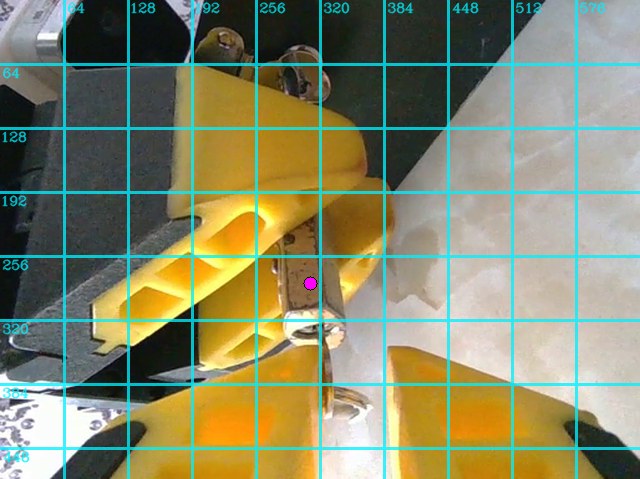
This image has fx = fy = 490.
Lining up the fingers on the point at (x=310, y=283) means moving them 0.9 centimeters to the left and 1.3 centimeters up.
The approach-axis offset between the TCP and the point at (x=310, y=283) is 1.0 centimeters.
